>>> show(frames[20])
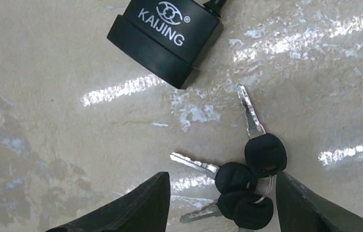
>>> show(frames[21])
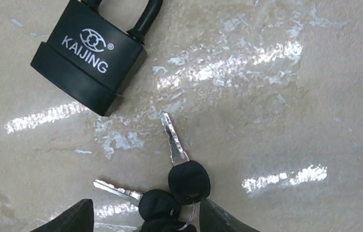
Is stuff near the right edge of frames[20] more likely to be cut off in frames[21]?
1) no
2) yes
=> 1)
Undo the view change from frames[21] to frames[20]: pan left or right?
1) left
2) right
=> 2)
